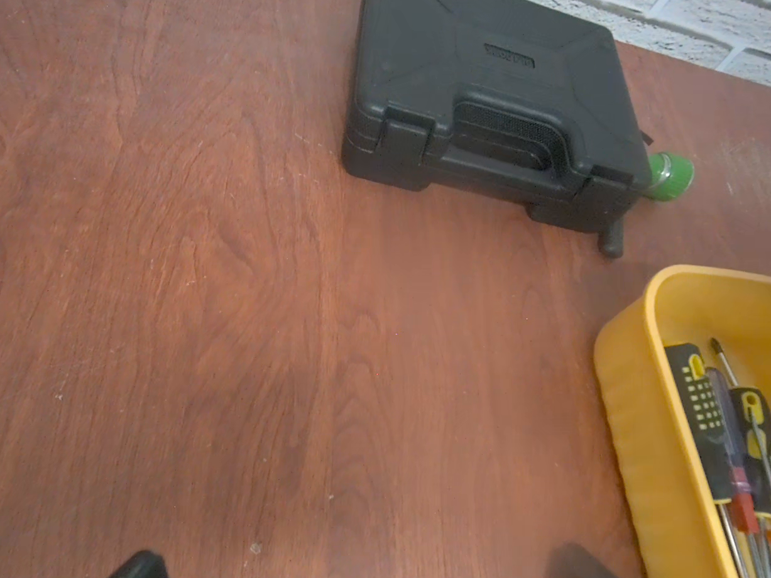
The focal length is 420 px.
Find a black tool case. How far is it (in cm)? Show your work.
Pixel: (491, 101)
Opposite edges: (356, 59), (646, 150)
Size in the image = √((646 - 356)² + (150 - 59)²) = 304 px
True size ≈ 22.8 cm
Distance = focal length · true size / size in the image = 420 · 22.8 / 304 = 31.5 cm
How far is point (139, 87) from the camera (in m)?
0.325
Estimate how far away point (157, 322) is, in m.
0.253
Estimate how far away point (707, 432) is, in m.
0.258
